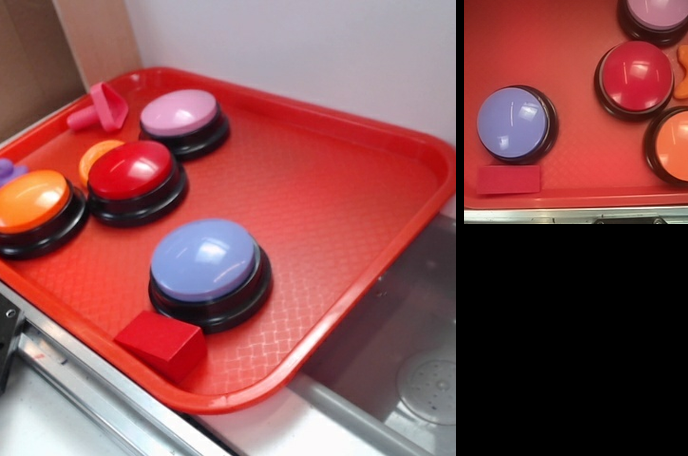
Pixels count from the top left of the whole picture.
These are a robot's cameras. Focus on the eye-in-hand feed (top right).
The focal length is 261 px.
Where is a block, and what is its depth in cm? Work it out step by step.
Position in the image: (509, 179)
Opposite edges: (478, 180), (539, 180)
Size in pixels = 539 - 478 = 61 px
Physical size ~ 6.7 cm
Distance = focal length * physical size / size in pixels = 261 * 6.7 / 61 = 28.7 cm
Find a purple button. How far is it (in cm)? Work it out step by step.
Position in the image: (514, 122)
Opposite edges: (513, 86), (513, 161)
Size in pixels = 161 - 86 = 75 px
Physical size ~ 7.8 cm
Distance = focal length * physical size / size in pixels = 261 * 7.8 / 75 = 27.1 cm
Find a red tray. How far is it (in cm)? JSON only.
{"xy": [582, 28], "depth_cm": 30.2}
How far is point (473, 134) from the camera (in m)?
0.29
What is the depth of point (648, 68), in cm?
26.4
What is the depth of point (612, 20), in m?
0.30
